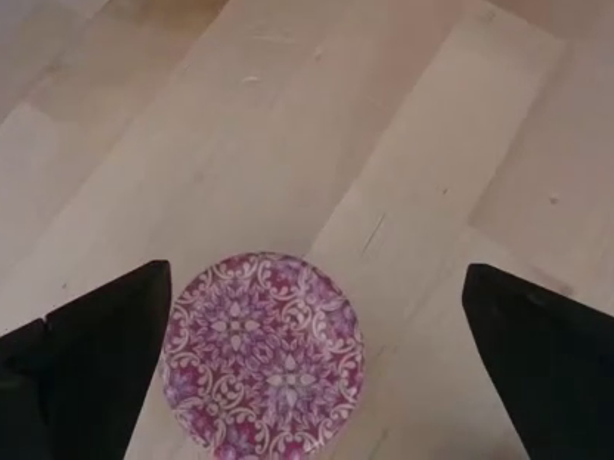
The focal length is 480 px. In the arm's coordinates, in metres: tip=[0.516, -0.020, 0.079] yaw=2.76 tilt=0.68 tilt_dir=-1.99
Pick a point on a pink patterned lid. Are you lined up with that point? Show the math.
Pink patterned lid: pixel (260, 357)
Where the gripper would land if lowered straight down: (301, 304)
Gap right in the picture ~ -0.013 m
Gap up in the picture ~ -0.016 m
Picture right, in the arm's axes = (cos(yaw), sin(yaw)) = (cos(2.76), sin(2.76)) = (-0.928, 0.372)
Picture up, in the arm's axes = (-sin(yaw), cos(yaw)) = (-0.372, -0.928)
Move = gap right * picture right + gap up * picture up = -0.013 * (-0.928, 0.372) + (-0.016) * (-0.372, -0.928) = (0.018, 0.010) m
Goal = tip + move = (0.516, -0.020) + (0.018, 0.010) = (0.534, -0.010) m
Distance to move = sqrt(0.018**2 + 0.010**2) = 0.021 m
Lined up (within 0.02 m)? 0.021 >= 0.02, so no
